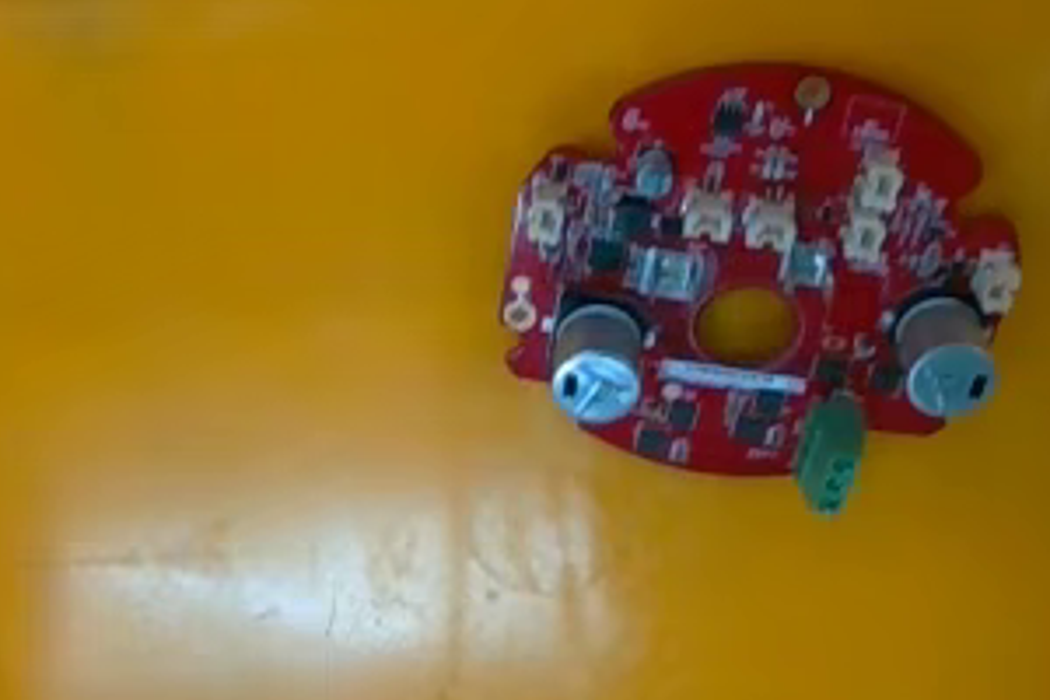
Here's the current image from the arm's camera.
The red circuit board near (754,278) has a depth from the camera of 25 cm.
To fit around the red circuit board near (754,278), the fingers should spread 9 cm.
